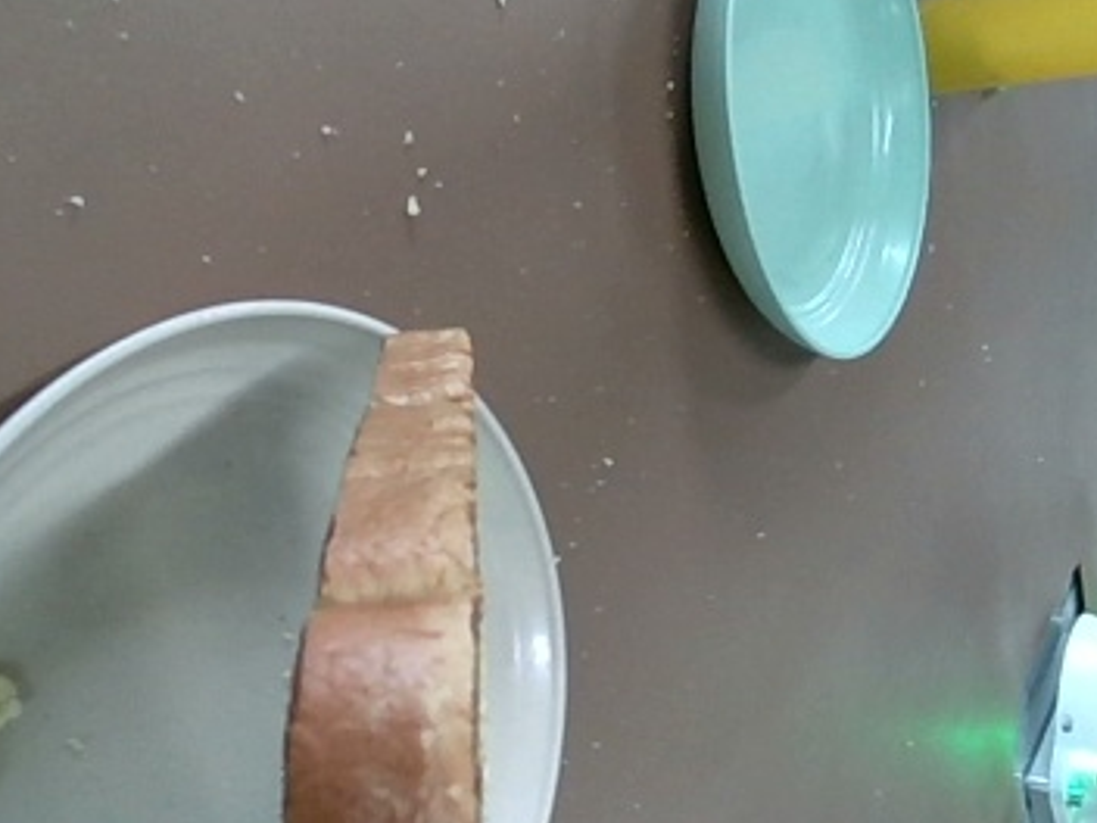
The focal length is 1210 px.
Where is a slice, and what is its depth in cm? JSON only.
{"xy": [384, 765], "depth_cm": 11.4}
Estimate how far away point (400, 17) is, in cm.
31.0
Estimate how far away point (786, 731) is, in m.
0.503
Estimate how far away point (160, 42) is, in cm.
25.3
